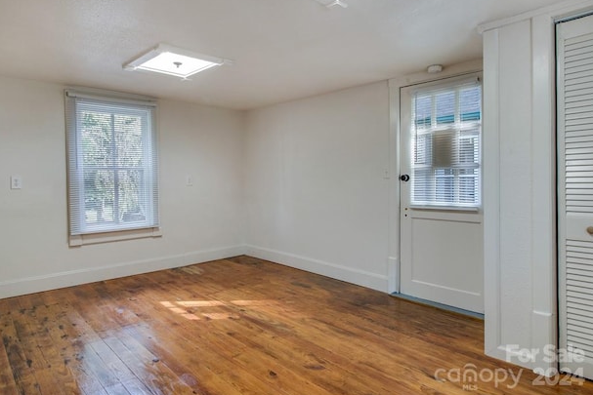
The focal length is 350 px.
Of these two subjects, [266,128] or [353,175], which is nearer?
[353,175]

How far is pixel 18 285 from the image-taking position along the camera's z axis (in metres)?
3.63

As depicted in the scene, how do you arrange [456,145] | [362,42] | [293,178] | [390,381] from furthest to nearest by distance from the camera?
[293,178] → [456,145] → [362,42] → [390,381]

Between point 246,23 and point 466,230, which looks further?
point 466,230

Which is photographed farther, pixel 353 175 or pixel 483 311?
pixel 353 175

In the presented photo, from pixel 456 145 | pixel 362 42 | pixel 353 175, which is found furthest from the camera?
pixel 353 175

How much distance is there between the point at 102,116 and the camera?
4125mm

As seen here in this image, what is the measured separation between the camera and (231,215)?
5422mm

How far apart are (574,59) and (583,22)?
0.20 metres

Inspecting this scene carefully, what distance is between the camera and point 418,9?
2137 mm

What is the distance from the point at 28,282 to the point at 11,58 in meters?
2.22

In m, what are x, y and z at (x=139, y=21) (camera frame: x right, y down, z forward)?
(-1.02, -1.14, 2.27)

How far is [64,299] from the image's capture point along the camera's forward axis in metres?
3.52

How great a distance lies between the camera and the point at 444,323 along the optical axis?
297 cm

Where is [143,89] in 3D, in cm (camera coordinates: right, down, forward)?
(-178, -126, 408)

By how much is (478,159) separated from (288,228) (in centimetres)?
260

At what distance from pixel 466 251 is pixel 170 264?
359cm

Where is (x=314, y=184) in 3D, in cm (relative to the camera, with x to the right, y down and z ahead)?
(22, -16, 452)

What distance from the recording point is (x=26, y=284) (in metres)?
3.68

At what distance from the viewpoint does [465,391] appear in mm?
2033

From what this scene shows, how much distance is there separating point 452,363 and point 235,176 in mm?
3969

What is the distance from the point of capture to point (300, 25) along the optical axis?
2.35 m

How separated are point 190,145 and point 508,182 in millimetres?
3914
